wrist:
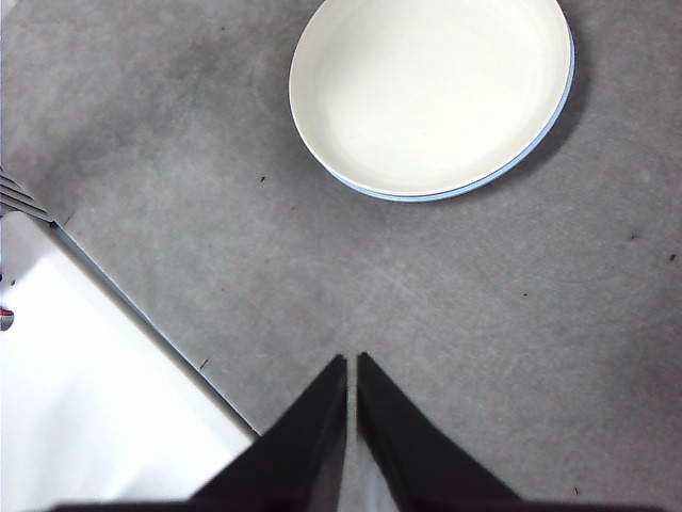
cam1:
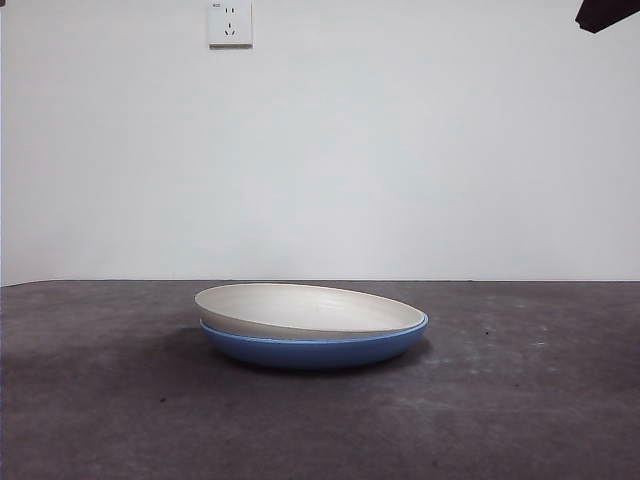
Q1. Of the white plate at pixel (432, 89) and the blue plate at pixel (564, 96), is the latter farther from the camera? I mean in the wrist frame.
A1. no

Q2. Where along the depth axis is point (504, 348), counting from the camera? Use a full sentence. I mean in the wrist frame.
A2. The camera is separated from point (504, 348) by 12.0 inches.

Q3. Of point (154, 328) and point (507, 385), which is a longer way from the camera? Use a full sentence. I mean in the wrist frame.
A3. Ranking point (154, 328) and point (507, 385) by depth, the farther comes out as point (154, 328).

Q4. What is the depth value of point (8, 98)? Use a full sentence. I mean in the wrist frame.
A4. Point (8, 98) sits 22.1 inches from the camera.

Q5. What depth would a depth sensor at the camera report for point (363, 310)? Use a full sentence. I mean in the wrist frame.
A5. Point (363, 310) sits 13.6 inches from the camera.

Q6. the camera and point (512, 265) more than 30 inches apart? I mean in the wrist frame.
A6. no

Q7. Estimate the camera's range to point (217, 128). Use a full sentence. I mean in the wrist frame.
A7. The range from the camera to point (217, 128) is 17.4 inches.

